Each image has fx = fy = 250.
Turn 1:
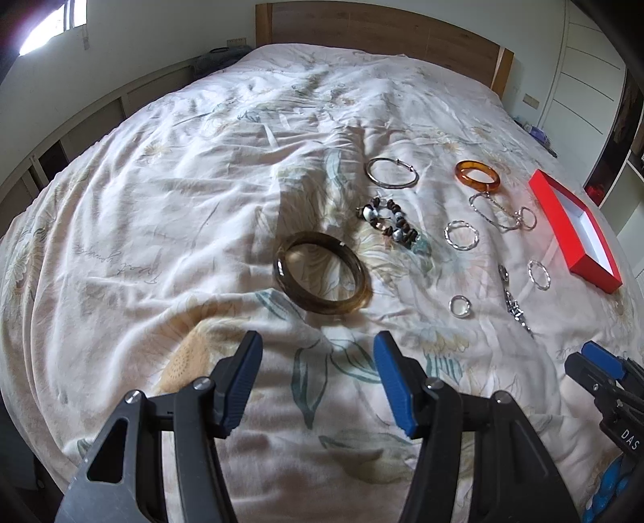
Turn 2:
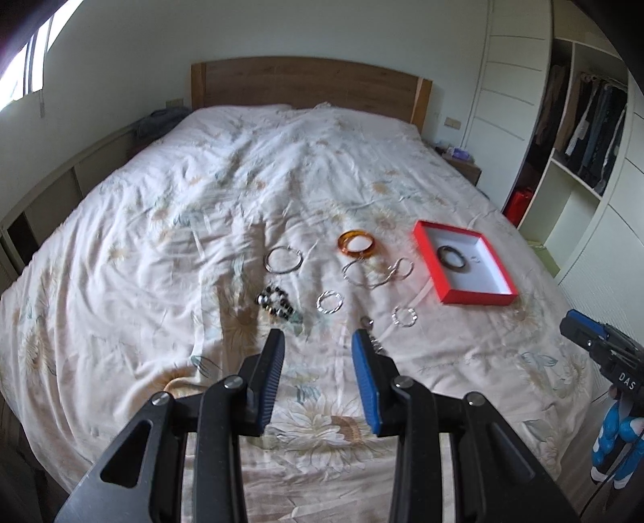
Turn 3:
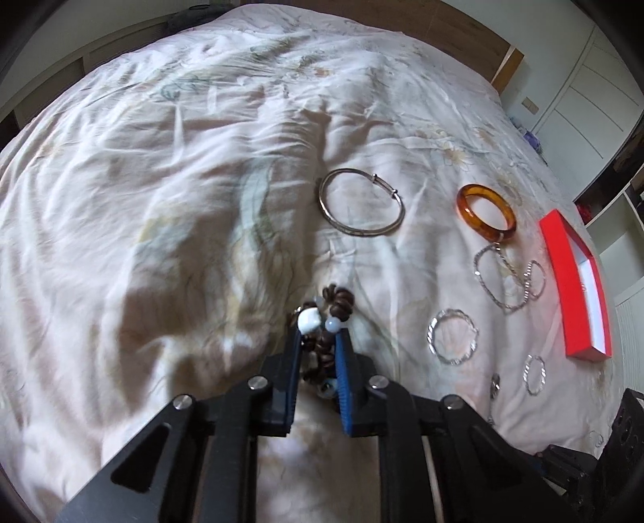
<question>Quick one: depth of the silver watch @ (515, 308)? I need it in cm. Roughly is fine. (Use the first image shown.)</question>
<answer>19 centimetres</answer>
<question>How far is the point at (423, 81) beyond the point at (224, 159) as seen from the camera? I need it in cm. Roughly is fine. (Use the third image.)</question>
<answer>32 centimetres</answer>
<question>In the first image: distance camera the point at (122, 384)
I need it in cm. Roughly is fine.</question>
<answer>12 centimetres</answer>
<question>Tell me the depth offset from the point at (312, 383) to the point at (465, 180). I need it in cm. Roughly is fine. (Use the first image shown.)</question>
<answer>16 centimetres</answer>
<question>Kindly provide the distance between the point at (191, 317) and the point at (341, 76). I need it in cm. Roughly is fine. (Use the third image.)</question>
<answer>36 centimetres</answer>
